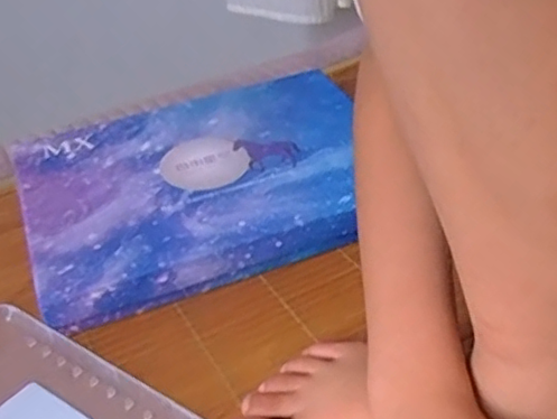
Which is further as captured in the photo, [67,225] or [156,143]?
[156,143]

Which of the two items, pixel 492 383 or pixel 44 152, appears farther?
pixel 44 152

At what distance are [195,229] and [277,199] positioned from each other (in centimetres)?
6.0

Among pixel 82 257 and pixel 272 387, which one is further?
pixel 82 257

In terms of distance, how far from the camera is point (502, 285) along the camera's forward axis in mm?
229

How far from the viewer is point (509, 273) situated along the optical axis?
0.221 meters

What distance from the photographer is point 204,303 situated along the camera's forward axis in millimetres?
437

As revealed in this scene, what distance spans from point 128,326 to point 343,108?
0.817 ft

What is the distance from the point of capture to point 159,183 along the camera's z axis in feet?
1.578

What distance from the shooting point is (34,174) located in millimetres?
497

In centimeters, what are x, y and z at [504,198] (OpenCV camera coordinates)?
(6.1, -0.3, 17.9)

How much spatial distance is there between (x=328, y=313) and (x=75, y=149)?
0.242 meters

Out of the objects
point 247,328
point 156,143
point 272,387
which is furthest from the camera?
point 156,143

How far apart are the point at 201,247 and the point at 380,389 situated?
0.171 metres

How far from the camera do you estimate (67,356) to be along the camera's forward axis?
1.319 feet

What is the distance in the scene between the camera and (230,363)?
393mm

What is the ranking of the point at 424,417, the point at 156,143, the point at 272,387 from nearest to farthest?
1. the point at 424,417
2. the point at 272,387
3. the point at 156,143

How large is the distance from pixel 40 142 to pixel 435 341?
363 millimetres

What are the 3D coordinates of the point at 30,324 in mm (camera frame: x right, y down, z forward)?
(-155, 72, 417)

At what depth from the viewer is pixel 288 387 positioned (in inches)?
14.17

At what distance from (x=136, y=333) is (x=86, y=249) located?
64mm

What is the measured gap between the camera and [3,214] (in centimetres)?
52.3

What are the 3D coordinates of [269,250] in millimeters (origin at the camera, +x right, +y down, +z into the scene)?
(-6, 27, 438)
